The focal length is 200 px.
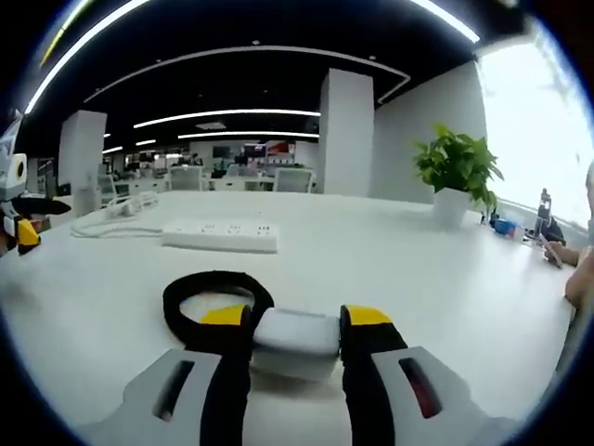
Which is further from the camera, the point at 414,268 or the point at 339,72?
the point at 339,72

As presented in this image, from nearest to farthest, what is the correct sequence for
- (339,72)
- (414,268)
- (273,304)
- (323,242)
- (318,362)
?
1. (318,362)
2. (273,304)
3. (414,268)
4. (323,242)
5. (339,72)

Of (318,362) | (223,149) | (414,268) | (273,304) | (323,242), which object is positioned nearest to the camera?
(318,362)

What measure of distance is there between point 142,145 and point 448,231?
6464mm

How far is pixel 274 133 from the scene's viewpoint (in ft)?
16.16

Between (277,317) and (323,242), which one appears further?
(323,242)

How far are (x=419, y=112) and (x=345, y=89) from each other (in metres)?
1.33

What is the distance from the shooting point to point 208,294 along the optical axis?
0.579ft

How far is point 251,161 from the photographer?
5047mm

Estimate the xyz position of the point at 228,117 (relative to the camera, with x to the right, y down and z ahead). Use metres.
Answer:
(-1.761, -2.756, 4.376)

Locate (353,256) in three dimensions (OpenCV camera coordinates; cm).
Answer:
(9.3, 5.5, 30.8)

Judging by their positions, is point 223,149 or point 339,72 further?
point 223,149

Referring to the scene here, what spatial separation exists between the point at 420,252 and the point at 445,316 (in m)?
0.23

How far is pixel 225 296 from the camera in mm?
177

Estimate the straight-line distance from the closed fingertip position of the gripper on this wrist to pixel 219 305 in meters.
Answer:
0.09

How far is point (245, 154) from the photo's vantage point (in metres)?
4.98

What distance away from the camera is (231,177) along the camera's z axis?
8.220 feet

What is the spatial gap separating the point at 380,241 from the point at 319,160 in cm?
300.9

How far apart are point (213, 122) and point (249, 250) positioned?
5398 mm

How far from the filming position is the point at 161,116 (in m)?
3.58

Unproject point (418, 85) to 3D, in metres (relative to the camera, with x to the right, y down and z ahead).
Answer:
(1.918, -2.158, 2.062)

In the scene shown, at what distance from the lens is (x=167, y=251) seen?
27.1 centimetres

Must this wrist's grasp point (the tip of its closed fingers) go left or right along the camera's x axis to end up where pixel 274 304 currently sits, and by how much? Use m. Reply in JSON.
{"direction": "left", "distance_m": 0.031}

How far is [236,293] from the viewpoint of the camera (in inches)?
7.31

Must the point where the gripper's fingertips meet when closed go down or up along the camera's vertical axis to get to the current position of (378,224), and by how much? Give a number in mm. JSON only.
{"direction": "up", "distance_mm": 51}

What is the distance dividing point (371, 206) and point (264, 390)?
84.2 centimetres

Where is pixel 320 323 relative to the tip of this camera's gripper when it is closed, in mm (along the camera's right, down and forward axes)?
(2, -1, -33)
